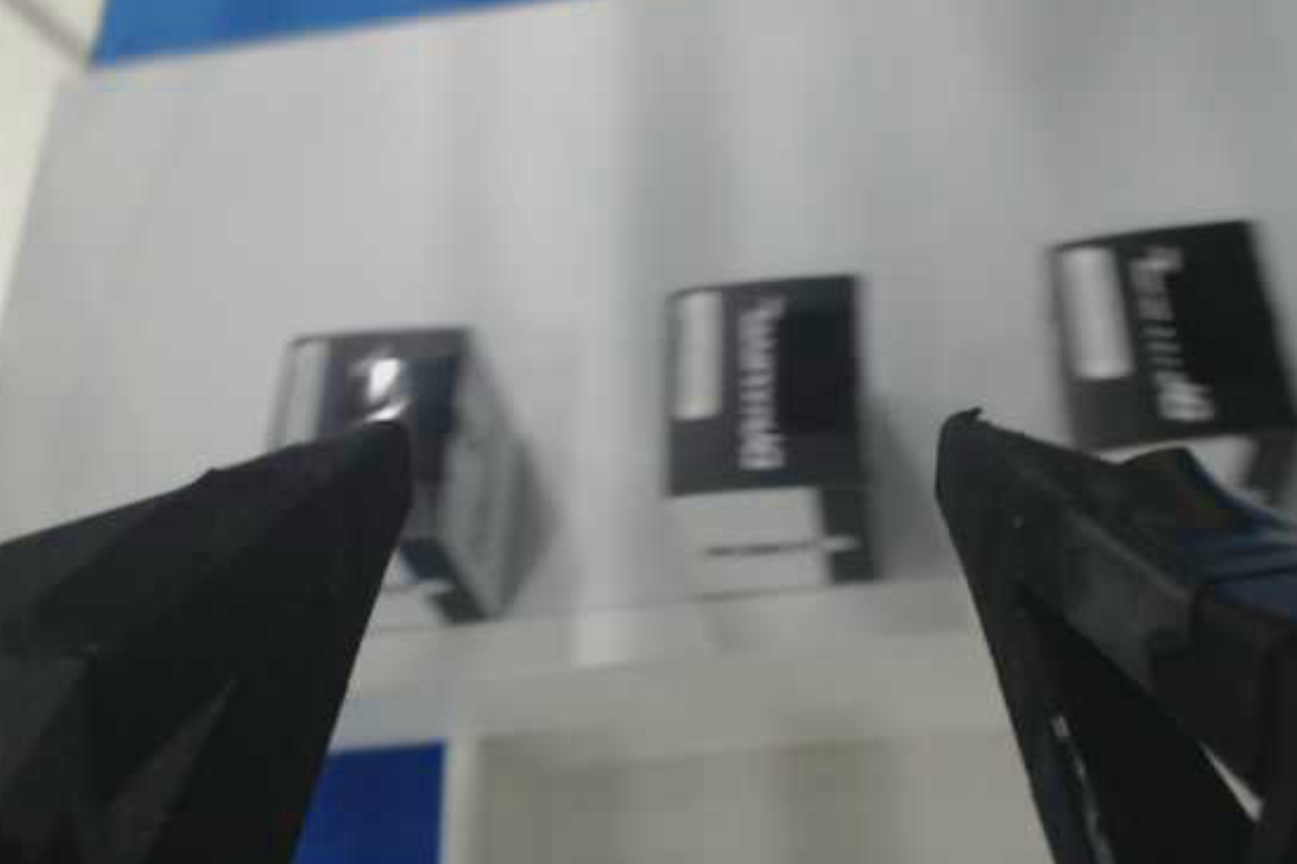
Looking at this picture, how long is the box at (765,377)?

3.0 in

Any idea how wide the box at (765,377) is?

1.7 in

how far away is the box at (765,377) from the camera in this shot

14.1 in

